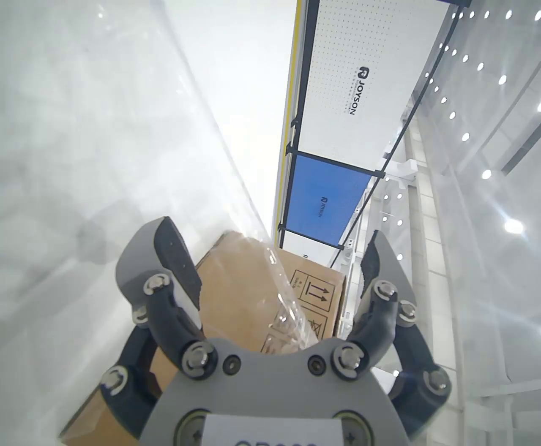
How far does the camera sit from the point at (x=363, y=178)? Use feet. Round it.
The point at (x=363, y=178) sits about 8 ft away.
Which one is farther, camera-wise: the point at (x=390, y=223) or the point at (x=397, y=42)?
My answer is the point at (x=390, y=223).
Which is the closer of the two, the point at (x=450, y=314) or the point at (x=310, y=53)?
It looks like the point at (x=310, y=53) is nearer.
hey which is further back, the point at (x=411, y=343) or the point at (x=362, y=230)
Probably the point at (x=362, y=230).
